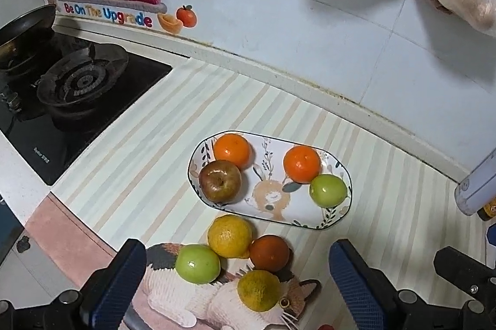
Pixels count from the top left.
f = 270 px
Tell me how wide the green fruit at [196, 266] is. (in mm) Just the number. 60
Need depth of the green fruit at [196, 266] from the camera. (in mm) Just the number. 328
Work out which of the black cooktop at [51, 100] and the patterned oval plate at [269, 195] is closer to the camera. patterned oval plate
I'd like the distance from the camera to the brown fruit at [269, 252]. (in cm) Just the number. 34.1
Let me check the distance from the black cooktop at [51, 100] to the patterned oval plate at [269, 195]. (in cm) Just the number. 52.9
